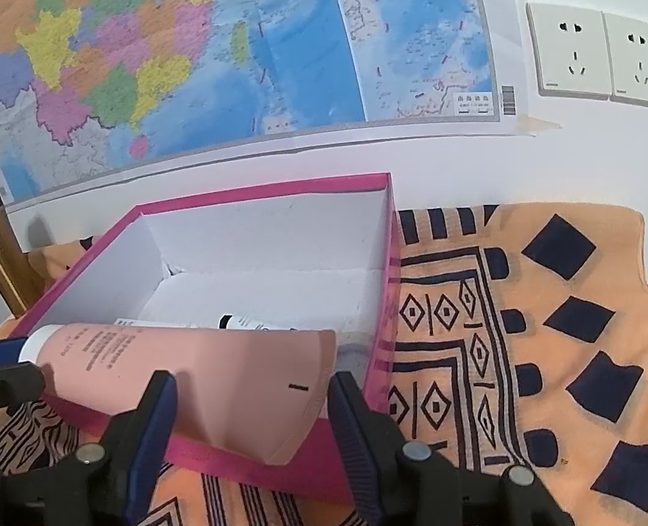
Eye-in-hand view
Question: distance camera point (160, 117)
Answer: Roughly 38.1 cm from the viewpoint.

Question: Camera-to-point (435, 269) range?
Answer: Roughly 36.1 cm from the viewpoint.

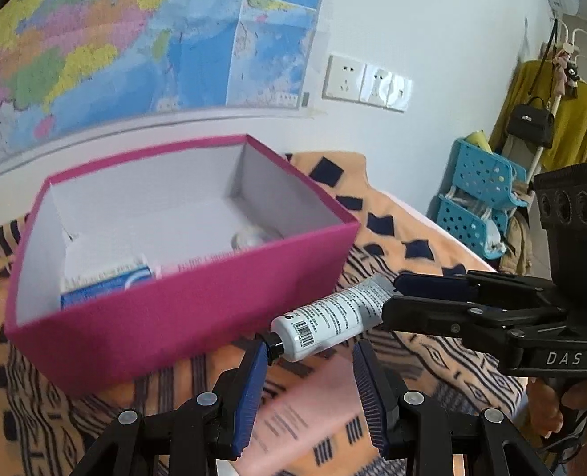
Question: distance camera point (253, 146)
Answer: Roughly 36.4 cm from the viewpoint.

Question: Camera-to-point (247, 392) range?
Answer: Roughly 7.9 cm from the viewpoint.

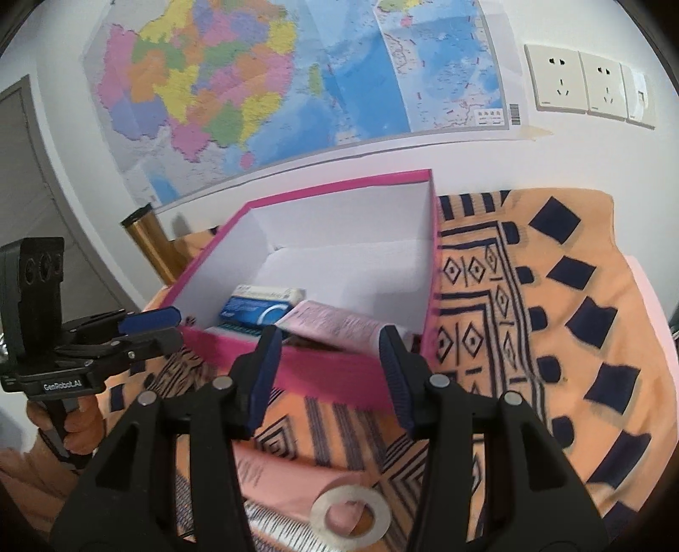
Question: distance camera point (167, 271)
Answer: Roughly 50.8 cm from the viewpoint.

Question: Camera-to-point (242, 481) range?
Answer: Roughly 15.5 cm from the viewpoint.

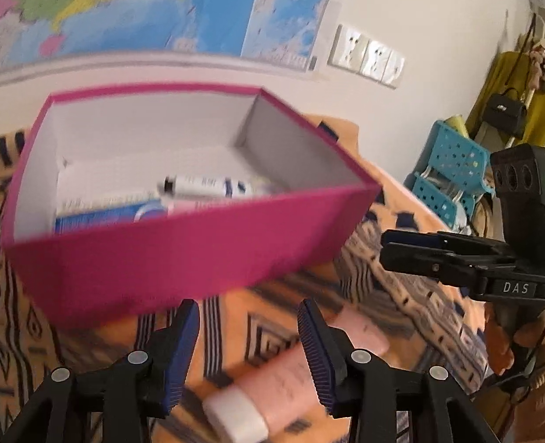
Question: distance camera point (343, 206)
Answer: Roughly 22.4 cm from the viewpoint.

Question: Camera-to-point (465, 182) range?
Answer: Roughly 73.6 cm from the viewpoint.

